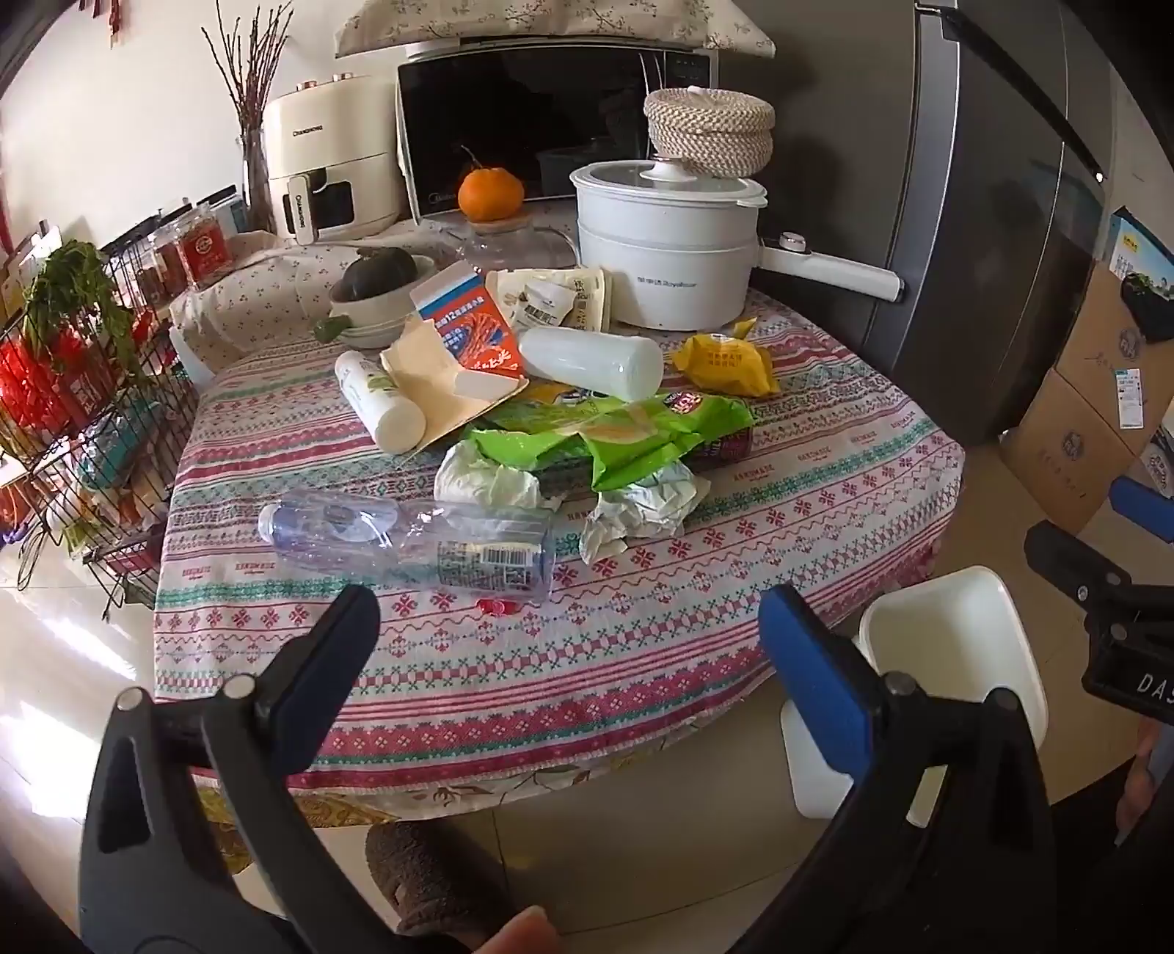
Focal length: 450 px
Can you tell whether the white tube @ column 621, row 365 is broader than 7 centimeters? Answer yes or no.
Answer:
no
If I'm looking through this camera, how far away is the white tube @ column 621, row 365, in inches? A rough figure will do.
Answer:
13
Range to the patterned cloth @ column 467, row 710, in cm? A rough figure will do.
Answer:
24
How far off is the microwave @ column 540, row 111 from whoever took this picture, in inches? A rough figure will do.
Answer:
19
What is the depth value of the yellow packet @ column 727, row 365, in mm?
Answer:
429
